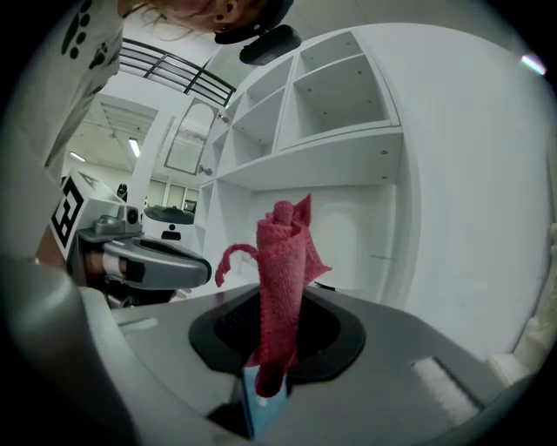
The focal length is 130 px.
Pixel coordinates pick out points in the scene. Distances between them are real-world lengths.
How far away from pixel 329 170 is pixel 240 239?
575 mm

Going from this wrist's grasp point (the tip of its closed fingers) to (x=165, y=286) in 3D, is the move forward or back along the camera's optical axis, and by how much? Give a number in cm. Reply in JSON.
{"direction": "back", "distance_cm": 2.1}

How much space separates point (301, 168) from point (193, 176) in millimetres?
715

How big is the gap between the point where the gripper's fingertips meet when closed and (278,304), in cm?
3.7

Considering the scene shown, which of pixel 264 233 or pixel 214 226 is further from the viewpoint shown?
pixel 214 226

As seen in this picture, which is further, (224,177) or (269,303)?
(224,177)

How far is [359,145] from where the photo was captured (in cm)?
20.5

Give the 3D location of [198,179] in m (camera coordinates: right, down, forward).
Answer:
(-0.526, -0.264, 0.742)

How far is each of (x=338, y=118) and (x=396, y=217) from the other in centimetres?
44.8

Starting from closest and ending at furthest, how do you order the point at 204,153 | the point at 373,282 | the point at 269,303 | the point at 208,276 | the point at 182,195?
the point at 269,303
the point at 208,276
the point at 373,282
the point at 204,153
the point at 182,195

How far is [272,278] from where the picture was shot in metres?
0.070

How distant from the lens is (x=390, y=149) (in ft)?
0.613

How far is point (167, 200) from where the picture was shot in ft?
16.184

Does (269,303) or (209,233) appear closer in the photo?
(269,303)

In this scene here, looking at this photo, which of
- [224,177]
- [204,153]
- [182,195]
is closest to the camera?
[224,177]

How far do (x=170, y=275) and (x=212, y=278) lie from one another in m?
0.591

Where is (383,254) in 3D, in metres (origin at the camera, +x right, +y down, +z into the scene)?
(0.301, 0.102, 0.326)

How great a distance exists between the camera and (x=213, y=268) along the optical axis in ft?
1.972

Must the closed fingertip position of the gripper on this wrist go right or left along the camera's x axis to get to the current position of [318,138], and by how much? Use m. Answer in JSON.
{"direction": "right", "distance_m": 0.083}

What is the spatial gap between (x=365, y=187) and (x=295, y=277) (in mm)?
431

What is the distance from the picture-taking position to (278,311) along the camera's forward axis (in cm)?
7.0

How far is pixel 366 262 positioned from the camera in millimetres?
355

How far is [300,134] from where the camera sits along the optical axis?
0.371 m

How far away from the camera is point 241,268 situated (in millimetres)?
705

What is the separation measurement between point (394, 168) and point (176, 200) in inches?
287.27

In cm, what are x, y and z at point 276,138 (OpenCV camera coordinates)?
(-1.4, -22.3, 32.4)

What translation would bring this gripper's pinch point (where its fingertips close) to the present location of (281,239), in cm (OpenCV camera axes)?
(0.7, -4.2, -3.0)
